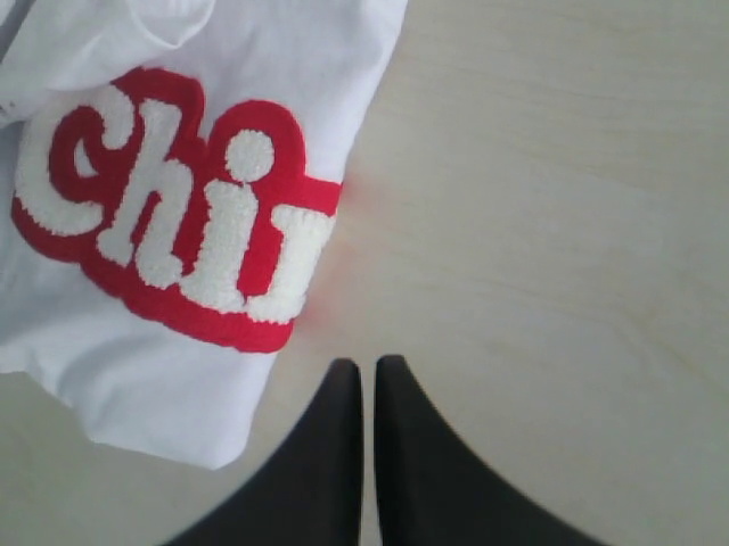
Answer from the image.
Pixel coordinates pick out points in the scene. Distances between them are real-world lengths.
The distance of pixel (x=543, y=366) from pixel (x=707, y=147) is about 8.2cm.
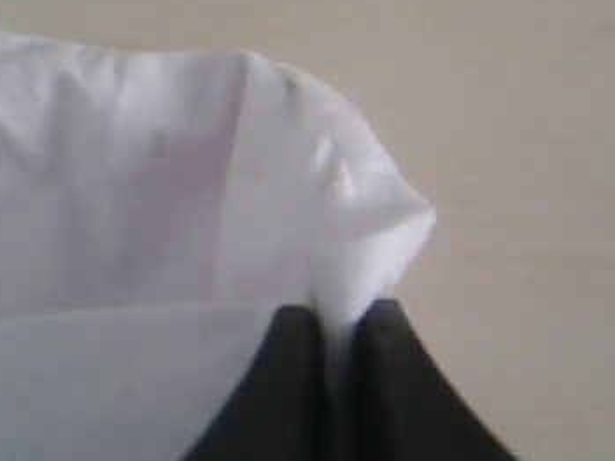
The distance of pixel (x=314, y=13) from pixel (x=431, y=342) is about 8.0cm.
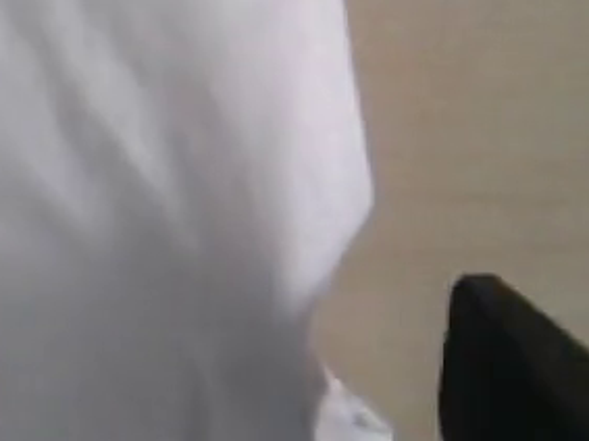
The distance of pixel (x=488, y=111) from pixel (x=521, y=323) is about 3.4cm.
